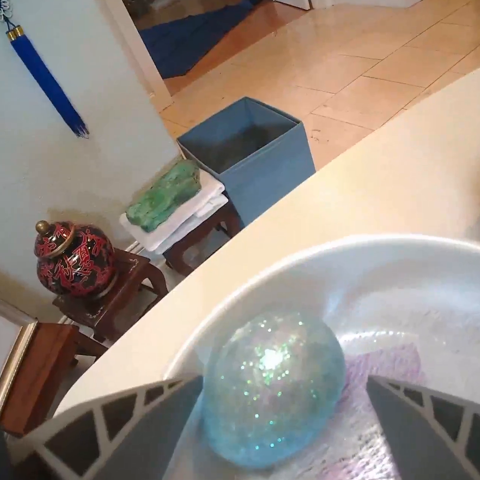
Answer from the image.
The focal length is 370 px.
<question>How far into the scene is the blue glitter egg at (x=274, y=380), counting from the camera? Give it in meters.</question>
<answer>0.105m</answer>
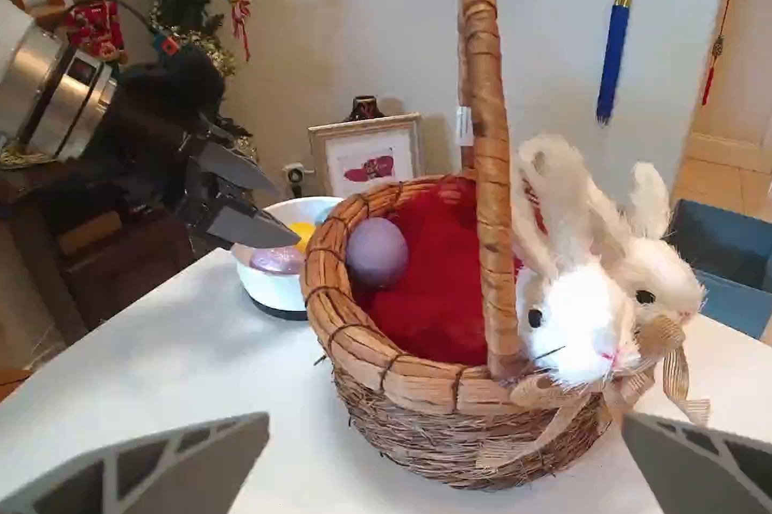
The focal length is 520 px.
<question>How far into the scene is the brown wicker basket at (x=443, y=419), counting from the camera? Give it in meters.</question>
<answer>0.275m</answer>
